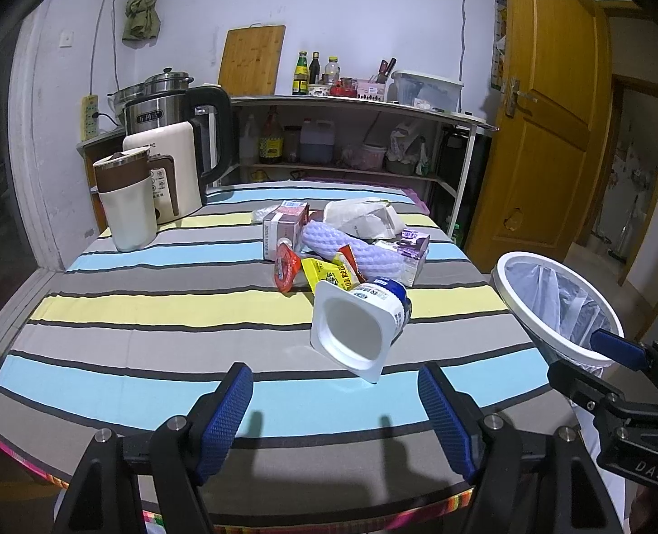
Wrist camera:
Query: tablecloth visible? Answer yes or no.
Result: yes
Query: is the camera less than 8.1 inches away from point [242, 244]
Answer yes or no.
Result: no
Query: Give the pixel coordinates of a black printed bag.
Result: I don't see any black printed bag in this image.
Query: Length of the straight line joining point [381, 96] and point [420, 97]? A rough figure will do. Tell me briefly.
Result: Point [381, 96] and point [420, 97] are 8 inches apart.
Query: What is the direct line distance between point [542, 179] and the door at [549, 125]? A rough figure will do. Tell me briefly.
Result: Taking depth into account, point [542, 179] and the door at [549, 125] are 11 inches apart.
